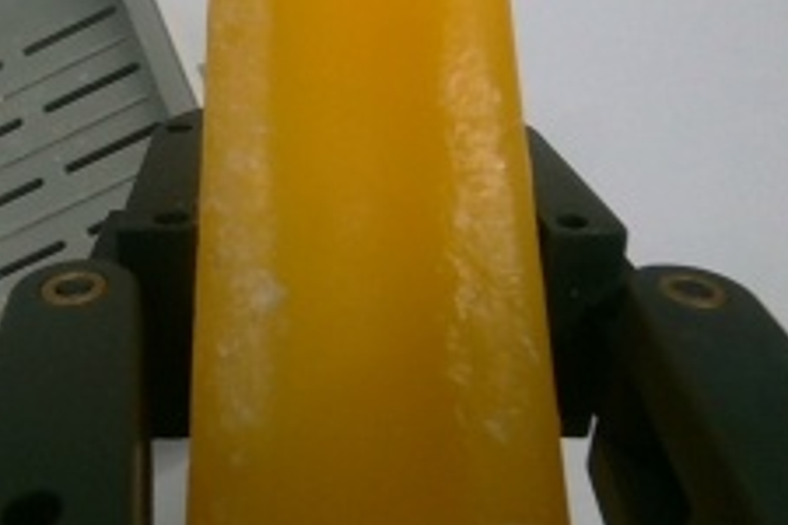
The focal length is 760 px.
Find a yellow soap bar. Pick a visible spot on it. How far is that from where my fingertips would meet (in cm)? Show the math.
Where the fingertips would meet: pixel (324, 156), depth ≈ 10.8 cm
Yellow soap bar: pixel (376, 488), depth ≈ 6.7 cm
Forward = object depth − fingertip depth = 6.7 − 10.8 = -4.1 cm
Right of the fingertips ≈ 0.3 cm
Down from the fingertips ≈ 3.1 cm
Straight-line distance = √(forward² + right² + down²) = √((-4.1)² + 0.3² + 3.1²) = 5.1 cm
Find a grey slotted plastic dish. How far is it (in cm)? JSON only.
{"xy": [5, 75], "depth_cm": 18.7}
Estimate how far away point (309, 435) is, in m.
0.069
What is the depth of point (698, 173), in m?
0.235
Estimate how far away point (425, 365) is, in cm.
7.0
